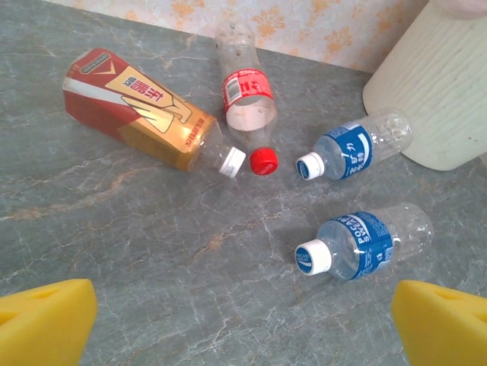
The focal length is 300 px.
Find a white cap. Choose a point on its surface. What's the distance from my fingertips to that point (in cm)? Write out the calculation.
Where the fingertips would meet: pixel (243, 294), depth: about 9.4 cm
White cap: pixel (312, 255), depth: about 27.2 cm
Ahead = object depth - fingertip depth = 27.2 - 9.4 = 17.8 cm
Right of the fingertips: about 6.5 cm
Down from the fingertips: about 3.0 cm
Distance = sqrt(ahead^2 + right^2 + down^2) = sqrt(17.8^2 + 6.5^2 + 3.0^2) = 19.2 cm
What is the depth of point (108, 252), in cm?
25.7
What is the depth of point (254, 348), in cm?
25.7
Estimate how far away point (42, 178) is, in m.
0.270
